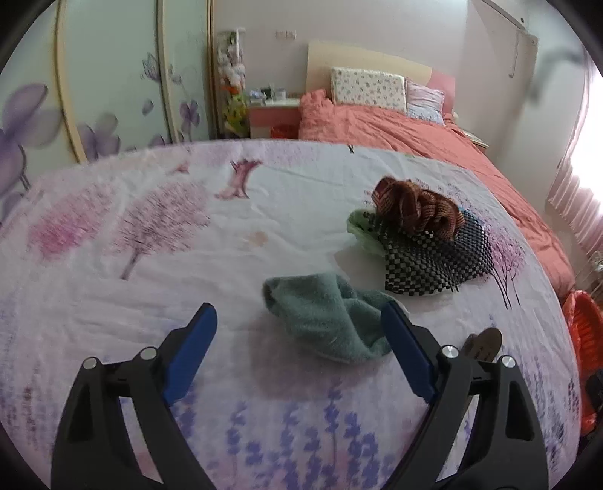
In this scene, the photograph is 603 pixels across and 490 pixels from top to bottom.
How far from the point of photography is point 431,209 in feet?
0.503

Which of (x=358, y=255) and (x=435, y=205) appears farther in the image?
(x=358, y=255)

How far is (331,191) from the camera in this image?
25.8 cm

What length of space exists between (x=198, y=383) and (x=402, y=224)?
0.174 meters

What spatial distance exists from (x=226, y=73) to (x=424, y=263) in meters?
2.075

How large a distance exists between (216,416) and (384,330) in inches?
4.25

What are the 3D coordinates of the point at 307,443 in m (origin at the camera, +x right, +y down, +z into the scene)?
(0.004, 0.111, 0.096)

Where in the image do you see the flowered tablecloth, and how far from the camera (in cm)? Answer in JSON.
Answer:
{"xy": [150, 264], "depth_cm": 17.3}

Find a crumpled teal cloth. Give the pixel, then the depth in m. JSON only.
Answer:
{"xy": [332, 320], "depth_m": 0.114}

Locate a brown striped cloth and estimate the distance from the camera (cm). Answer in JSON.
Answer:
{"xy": [414, 207], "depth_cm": 14.7}

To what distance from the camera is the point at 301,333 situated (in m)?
0.112

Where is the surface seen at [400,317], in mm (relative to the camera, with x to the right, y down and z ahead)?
(44, 32, 94)

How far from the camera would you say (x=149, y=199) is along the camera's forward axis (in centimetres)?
23.7

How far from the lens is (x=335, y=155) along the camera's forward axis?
0.329 m

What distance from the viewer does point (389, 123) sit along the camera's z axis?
1348 mm

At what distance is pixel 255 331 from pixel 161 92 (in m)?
1.552

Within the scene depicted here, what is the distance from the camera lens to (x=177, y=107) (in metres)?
1.199

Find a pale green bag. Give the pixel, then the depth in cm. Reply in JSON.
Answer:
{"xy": [361, 230], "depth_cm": 18.2}

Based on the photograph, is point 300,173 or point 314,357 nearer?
point 314,357

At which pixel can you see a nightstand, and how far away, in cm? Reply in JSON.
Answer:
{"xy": [274, 117], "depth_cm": 163.5}

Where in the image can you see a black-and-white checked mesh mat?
(433, 259)

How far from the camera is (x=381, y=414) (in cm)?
10.7

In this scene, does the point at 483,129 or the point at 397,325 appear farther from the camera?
the point at 483,129
